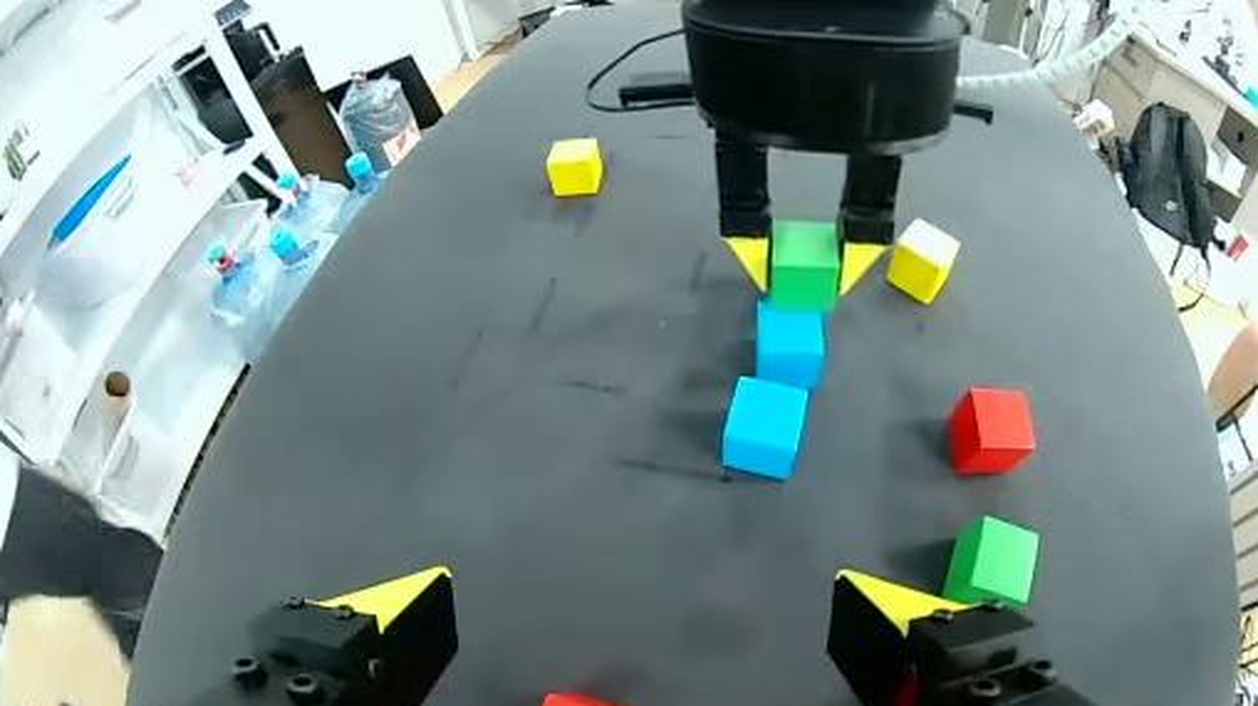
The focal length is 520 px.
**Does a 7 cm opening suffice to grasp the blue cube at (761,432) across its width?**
yes

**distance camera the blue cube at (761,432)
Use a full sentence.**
In this image, the depth of the blue cube at (761,432) is roughly 20.3 cm.

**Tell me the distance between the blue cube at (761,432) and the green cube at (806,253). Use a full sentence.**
The estimated distance from the green cube at (806,253) to the blue cube at (761,432) is 8.0 cm.

